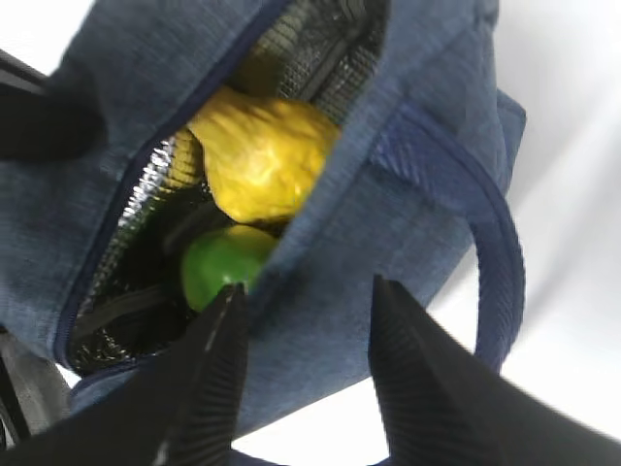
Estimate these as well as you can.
Input: Compare the depth of the spot at (137, 75) and the spot at (417, 235); which is closer to the camera?
Output: the spot at (417, 235)
Input: farther from camera: the spot at (471, 110) than the spot at (22, 46)?
Output: no
Input: Give the depth of the spot at (100, 48) relative to the camera. Use mm. No need to be exact.
Output: 175 mm
Input: How far away does the spot at (354, 245) sit from the point where this was shot? Use mm. No need to be exact.
Output: 132 mm
Input: How far away does the spot at (82, 80) sit from the point where this was shot? Use mm. No need to be exact.
Output: 180 mm
